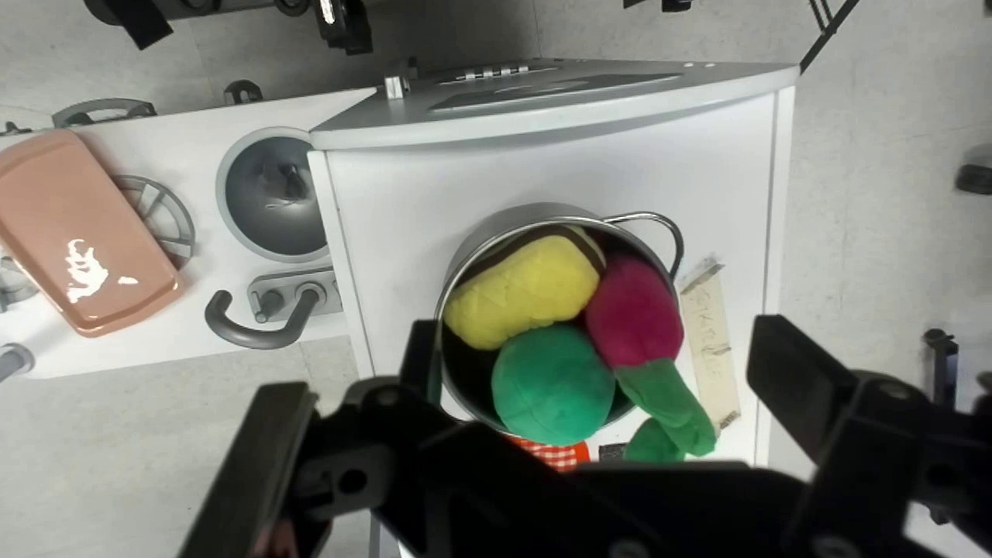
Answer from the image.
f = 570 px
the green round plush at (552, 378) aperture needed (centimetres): 5.5
